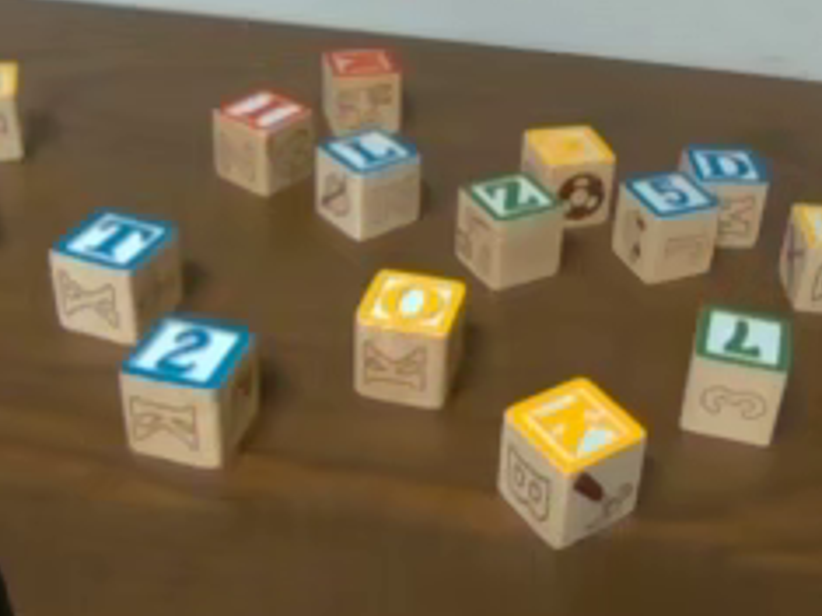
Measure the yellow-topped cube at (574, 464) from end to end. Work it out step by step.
True size ~ 4.4 cm
Edge pixels: (515, 405), (623, 514)
Size in pixels = sqrt((623 - 515)**2 + (514 - 405)**2) = 153 px
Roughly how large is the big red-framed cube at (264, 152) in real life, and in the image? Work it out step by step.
True size ~ 4.2 cm
Edge pixels: (264, 92), (264, 194)
Size in pixels = 194 - 92 = 102 px
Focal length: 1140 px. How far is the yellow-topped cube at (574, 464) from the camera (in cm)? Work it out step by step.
Distance = focal length * true size / size in pixels = 1140 * 4.4 / 153 = 32.8 cm
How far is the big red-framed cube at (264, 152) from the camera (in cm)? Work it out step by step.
Distance = focal length * true size / size in pixels = 1140 * 4.2 / 102 = 46.9 cm
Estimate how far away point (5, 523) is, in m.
0.307
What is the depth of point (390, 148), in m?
0.438
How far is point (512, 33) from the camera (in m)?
0.616
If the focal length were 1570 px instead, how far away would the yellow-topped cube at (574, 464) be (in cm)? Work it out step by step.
Distance = focal length * true size / size in pixels = 1570 * 4.4 / 153 = 45.2 cm
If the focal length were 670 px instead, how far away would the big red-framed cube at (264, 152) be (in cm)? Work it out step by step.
Distance = focal length * true size / size in pixels = 670 * 4.2 / 102 = 27.6 cm
